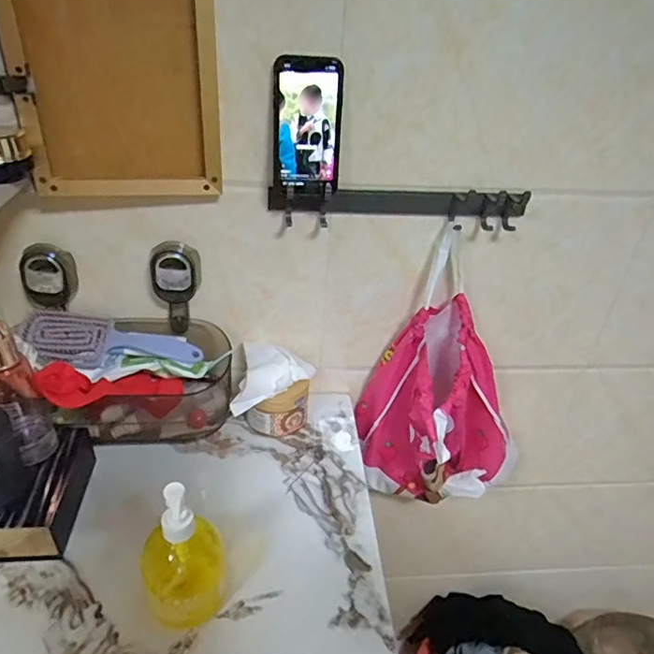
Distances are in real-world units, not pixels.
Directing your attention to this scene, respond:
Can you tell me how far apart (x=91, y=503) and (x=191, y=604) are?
0.238 metres

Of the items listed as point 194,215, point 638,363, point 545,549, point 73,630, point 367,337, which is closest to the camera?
point 73,630

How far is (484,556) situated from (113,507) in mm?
967

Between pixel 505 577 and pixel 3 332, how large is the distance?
4.182 feet

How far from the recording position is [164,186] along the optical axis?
2.104 feet

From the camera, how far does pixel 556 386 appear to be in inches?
37.72

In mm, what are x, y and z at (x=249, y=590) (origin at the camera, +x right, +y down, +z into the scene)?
(-87, 295, 590)

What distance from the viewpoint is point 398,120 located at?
2.097ft

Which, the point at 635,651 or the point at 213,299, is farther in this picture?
the point at 635,651

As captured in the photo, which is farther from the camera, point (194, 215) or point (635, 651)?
point (635, 651)

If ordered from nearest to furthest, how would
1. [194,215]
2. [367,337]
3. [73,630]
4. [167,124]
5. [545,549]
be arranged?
1. [73,630]
2. [167,124]
3. [194,215]
4. [367,337]
5. [545,549]

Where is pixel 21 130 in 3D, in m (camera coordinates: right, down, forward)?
(-0.331, -0.213, 0.563)

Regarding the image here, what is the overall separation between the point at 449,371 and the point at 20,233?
2.180 feet

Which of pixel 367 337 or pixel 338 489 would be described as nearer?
pixel 338 489

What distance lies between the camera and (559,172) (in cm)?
74.0

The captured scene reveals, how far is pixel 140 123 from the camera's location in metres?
0.617

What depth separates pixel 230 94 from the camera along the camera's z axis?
23.88 inches

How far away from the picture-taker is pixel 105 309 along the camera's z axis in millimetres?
748

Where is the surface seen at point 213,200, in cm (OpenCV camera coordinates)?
(-14.6, -16.3, 67.4)

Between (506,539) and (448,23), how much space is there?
1129 millimetres

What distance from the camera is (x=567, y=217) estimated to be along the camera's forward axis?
30.32 inches

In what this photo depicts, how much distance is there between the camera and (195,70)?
0.576 meters

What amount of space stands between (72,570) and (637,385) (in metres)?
0.990
